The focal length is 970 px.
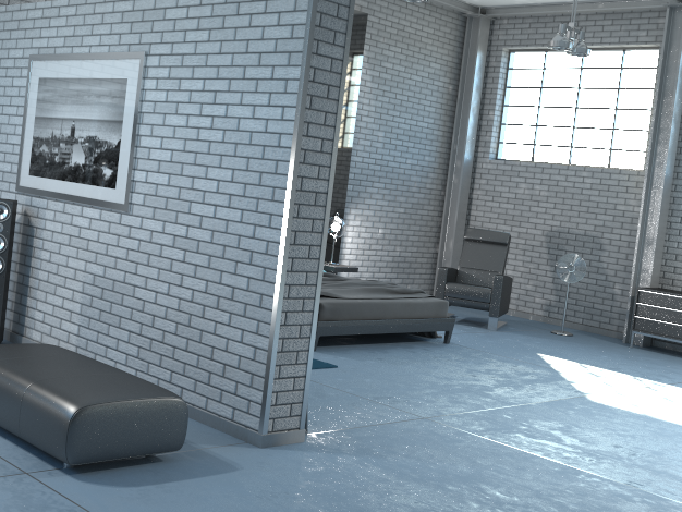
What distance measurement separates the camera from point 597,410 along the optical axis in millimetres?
7243

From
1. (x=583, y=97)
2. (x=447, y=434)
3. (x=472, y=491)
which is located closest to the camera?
(x=472, y=491)

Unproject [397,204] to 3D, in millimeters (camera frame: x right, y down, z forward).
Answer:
(725, -674, 12555)

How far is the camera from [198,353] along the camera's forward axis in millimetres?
5518

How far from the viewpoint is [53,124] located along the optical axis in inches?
264

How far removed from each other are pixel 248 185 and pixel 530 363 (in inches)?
180

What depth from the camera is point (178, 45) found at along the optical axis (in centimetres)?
575

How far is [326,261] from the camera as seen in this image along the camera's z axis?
11.2 metres

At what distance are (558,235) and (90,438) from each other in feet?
29.2

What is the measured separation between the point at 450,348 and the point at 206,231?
4364 mm

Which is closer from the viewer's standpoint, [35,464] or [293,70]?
[35,464]

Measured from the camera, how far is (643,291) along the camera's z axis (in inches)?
429

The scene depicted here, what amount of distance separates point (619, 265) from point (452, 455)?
22.5 feet

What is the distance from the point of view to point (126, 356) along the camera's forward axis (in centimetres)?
601

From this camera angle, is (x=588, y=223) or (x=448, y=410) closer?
(x=448, y=410)

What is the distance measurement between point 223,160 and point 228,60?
57 centimetres

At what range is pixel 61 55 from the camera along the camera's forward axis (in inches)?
262

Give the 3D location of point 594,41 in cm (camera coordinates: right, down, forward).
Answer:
(312, -265, 1198)

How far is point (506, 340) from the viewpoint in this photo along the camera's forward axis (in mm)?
10325

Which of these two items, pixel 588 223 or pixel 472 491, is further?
pixel 588 223

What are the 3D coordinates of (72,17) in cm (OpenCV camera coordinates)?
(-187, -166, 661)

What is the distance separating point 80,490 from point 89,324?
2.32 metres

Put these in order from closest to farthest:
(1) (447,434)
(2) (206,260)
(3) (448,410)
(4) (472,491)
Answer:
(4) (472,491) < (2) (206,260) < (1) (447,434) < (3) (448,410)
